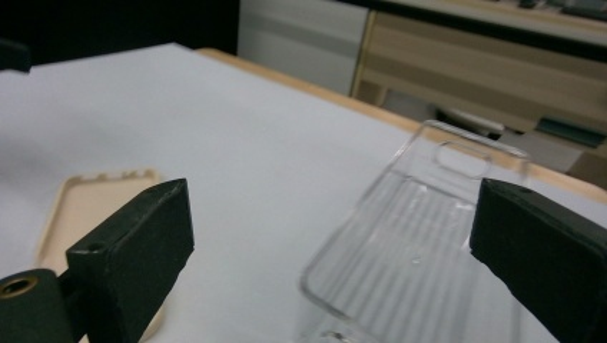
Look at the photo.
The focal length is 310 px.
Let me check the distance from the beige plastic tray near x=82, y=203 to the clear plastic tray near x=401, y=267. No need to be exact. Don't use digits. twenty-eight centimetres
